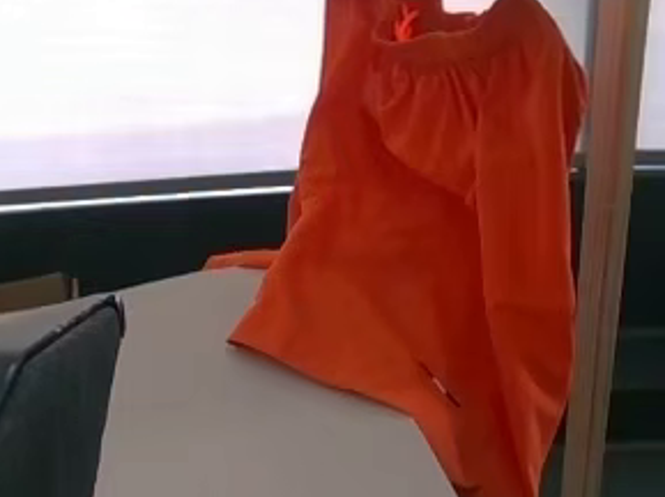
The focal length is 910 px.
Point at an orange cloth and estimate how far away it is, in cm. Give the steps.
Position in the image: (415, 291)
Endpoints: (368, 397), (539, 8)
Size in pixels = √((539 - 368)² + (397 - 8)²) = 425 px
Physical size ≈ 24.8 cm
Distance from the camera = focal length × physical size / size in pixels = 910 × 24.8 / 425 = 53.1 cm
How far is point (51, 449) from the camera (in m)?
0.08
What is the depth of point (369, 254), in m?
0.59
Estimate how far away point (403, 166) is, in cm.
59.2
